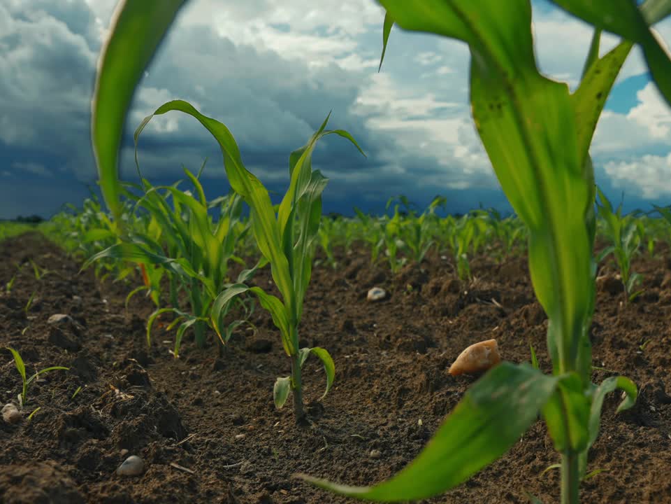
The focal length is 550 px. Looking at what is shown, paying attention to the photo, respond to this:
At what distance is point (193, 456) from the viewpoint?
157cm

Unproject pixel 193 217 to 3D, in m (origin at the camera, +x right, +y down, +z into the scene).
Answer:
(-0.57, -0.14, 2.26)

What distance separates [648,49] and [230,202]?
6.91ft

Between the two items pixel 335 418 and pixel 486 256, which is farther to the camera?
pixel 486 256

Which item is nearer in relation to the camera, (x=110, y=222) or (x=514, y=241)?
(x=110, y=222)

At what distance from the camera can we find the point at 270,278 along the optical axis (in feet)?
13.3

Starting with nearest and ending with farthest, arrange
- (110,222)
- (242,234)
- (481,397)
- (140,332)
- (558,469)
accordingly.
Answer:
(481,397), (558,469), (242,234), (140,332), (110,222)

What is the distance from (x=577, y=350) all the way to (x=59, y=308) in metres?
3.09

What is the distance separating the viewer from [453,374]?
2010 millimetres

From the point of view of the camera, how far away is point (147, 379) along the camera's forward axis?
1.98 meters

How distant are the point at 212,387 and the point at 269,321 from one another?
0.77 metres

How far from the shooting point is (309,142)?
158cm

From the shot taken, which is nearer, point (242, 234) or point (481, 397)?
point (481, 397)

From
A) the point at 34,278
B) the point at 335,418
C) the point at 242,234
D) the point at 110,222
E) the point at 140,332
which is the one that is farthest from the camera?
the point at 34,278

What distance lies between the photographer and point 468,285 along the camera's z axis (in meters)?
3.23

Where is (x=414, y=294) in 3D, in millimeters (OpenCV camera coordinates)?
(468, 250, 3244)

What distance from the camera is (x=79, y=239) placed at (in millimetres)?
5105

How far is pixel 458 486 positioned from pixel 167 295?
275 centimetres

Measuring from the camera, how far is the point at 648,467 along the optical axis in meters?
1.38

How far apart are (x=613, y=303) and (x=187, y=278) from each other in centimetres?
219

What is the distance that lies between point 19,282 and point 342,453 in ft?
10.9

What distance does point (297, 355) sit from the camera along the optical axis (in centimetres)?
165

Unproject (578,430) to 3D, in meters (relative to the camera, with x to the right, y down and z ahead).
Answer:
(0.39, 0.28, 0.88)
